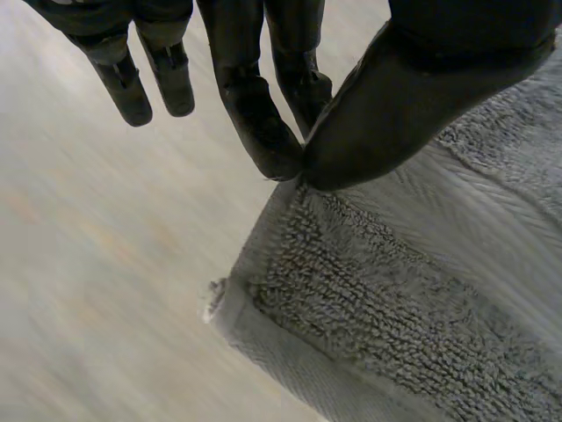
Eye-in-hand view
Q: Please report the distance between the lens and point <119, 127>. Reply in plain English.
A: Its depth is about 53.8 cm.
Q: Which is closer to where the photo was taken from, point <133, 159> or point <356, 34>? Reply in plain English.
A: Point <133, 159> sits closer.
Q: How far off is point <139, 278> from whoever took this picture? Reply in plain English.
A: Somewhere near 49.5 cm.
